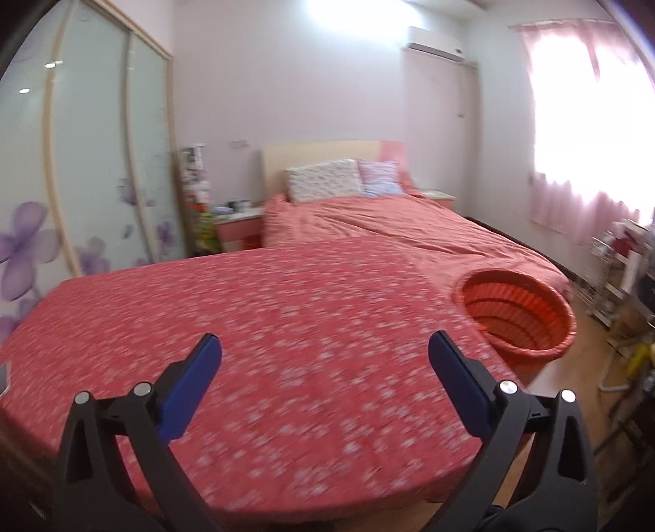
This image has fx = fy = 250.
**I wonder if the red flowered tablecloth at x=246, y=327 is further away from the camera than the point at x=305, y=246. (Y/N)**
N

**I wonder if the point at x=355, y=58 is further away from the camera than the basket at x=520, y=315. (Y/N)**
Y

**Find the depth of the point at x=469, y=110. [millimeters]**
2306 millimeters

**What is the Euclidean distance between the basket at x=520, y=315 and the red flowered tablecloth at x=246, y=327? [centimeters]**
57.6 centimeters

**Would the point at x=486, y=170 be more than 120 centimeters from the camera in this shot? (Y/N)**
Y

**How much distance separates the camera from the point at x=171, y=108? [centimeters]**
168.1 centimeters

